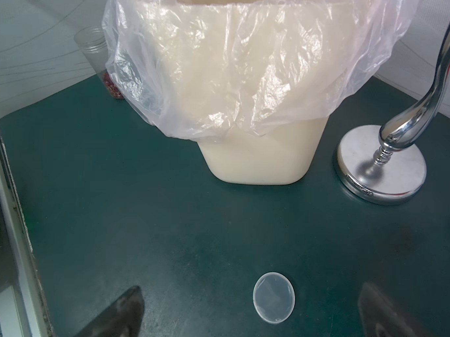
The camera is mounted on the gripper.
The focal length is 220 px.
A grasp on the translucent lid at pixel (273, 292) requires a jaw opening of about 2.2 inches.
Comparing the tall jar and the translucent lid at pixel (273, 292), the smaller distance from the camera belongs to the translucent lid.
